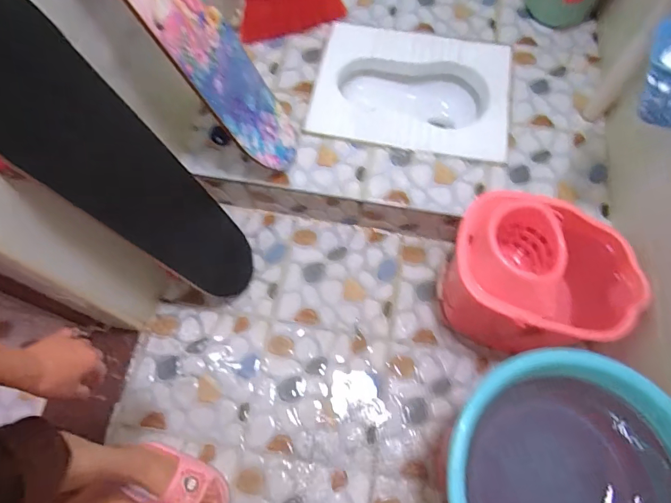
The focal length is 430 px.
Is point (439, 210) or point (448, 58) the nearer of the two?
point (439, 210)

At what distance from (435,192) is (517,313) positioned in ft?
1.29

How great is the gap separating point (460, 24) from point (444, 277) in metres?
0.77

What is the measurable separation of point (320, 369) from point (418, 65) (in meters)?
0.90

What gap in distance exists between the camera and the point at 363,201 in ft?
3.48

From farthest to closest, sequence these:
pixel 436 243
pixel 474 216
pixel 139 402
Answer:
pixel 436 243 > pixel 139 402 > pixel 474 216

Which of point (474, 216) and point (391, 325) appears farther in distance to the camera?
point (391, 325)

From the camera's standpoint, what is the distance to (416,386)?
3.352ft

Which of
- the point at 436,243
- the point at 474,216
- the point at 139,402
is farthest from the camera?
the point at 436,243

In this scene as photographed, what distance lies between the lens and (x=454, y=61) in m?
1.23

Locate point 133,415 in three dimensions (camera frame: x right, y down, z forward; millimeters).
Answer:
(-473, 384, 999)

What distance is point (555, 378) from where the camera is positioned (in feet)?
2.45

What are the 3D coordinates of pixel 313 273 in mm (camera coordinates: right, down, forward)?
(-59, 58, 1141)

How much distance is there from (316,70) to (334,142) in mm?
260

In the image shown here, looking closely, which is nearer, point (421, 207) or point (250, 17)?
point (421, 207)

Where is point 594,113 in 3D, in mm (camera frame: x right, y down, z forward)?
(678, -361, 1117)

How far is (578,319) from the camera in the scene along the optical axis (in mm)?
917

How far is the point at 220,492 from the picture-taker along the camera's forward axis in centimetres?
90.7

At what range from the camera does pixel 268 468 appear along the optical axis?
37.72 inches

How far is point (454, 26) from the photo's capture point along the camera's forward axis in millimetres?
1260

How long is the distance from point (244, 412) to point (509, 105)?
1.03m

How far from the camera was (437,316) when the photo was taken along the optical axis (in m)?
1.08

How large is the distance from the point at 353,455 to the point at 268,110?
2.725 feet
